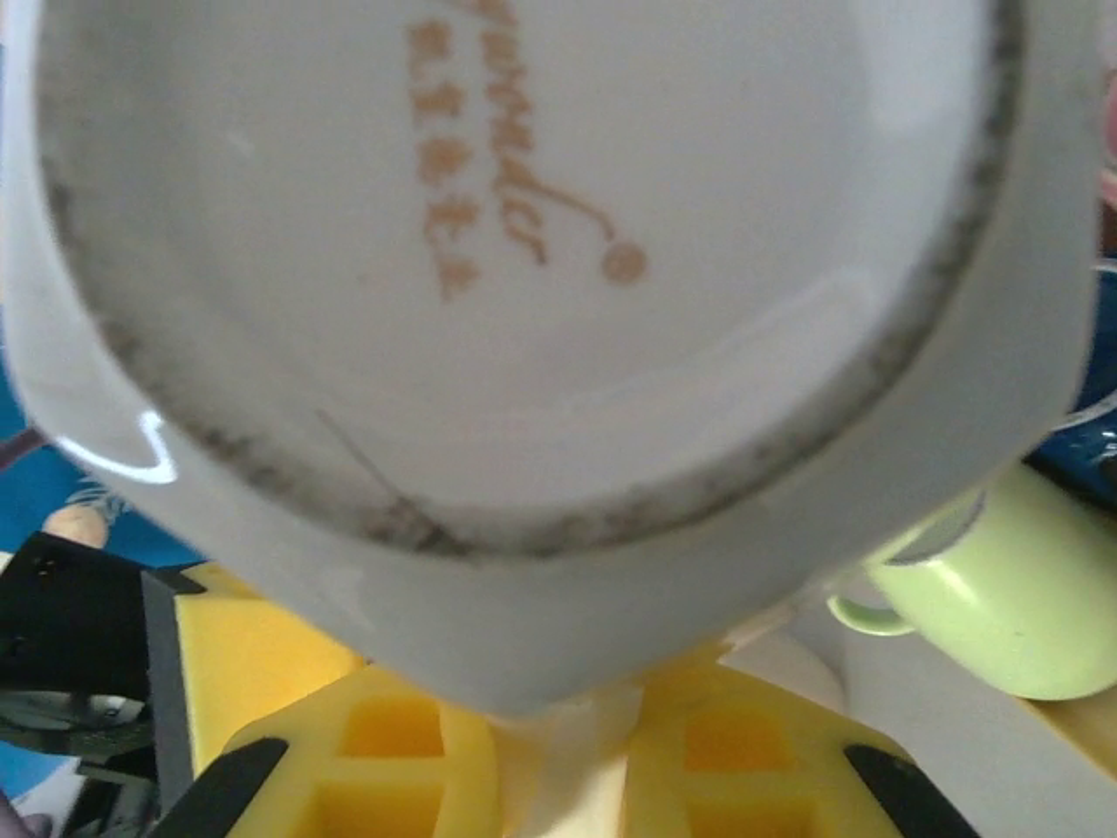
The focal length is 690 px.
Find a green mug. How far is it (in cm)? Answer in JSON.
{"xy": [1014, 594], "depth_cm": 23.8}
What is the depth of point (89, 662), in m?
0.227
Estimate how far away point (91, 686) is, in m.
0.227
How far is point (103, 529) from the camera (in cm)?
61.3
